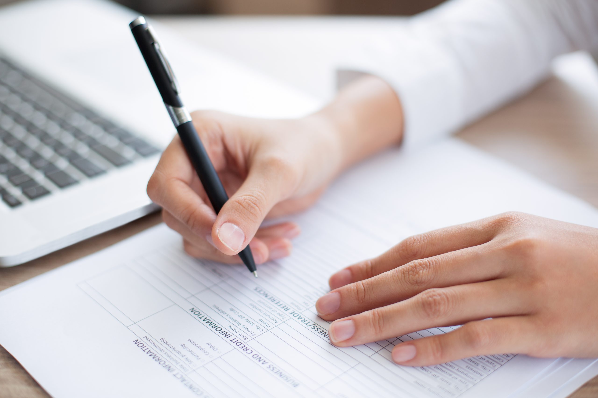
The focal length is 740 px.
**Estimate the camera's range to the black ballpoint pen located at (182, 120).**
I'd say 35.8 centimeters.

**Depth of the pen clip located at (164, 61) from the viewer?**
Maybe 35.0 centimeters.

